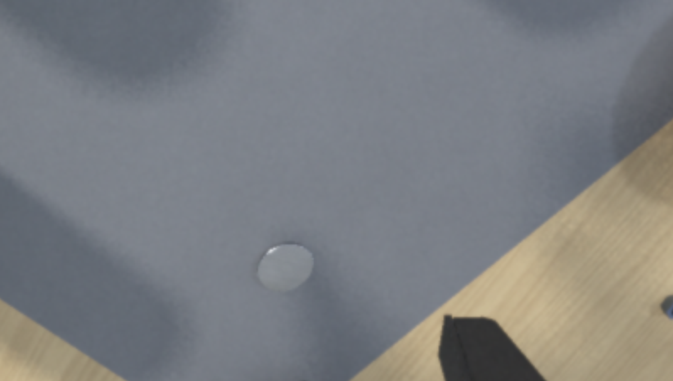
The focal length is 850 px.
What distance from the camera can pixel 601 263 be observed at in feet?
1.233

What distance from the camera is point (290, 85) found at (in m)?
0.284

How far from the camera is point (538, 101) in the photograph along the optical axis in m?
0.320

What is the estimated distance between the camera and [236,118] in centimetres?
28.5

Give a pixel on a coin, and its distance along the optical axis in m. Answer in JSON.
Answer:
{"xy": [285, 267], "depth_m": 0.322}
